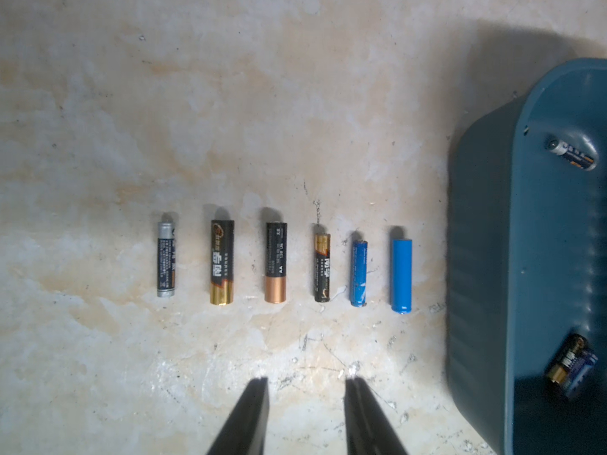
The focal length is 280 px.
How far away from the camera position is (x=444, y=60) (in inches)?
8.01

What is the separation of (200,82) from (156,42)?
3.1 centimetres

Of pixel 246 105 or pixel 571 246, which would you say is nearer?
pixel 246 105

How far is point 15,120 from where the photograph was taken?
0.165 m

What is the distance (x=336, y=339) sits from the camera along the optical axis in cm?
20.0

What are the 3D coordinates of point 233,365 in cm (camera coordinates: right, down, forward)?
(-4.6, 8.6, 19.0)

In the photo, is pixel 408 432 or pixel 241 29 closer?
pixel 241 29

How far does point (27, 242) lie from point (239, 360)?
13.9cm

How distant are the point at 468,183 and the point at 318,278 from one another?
0.115 metres

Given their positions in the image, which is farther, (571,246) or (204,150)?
(571,246)

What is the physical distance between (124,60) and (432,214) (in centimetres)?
22.0

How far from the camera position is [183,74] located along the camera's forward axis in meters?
0.177

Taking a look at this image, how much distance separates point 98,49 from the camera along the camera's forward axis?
17.0cm

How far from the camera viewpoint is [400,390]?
21.0 centimetres

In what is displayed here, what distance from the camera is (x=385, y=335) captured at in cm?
20.6

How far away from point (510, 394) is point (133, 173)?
0.244 metres

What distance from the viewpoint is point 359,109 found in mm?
195

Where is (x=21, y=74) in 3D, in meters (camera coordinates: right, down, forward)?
(-0.156, -0.079, 0.165)

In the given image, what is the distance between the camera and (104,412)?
0.179 metres

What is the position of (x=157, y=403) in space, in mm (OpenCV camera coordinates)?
(-92, 105, 184)

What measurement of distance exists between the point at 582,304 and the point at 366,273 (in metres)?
0.197
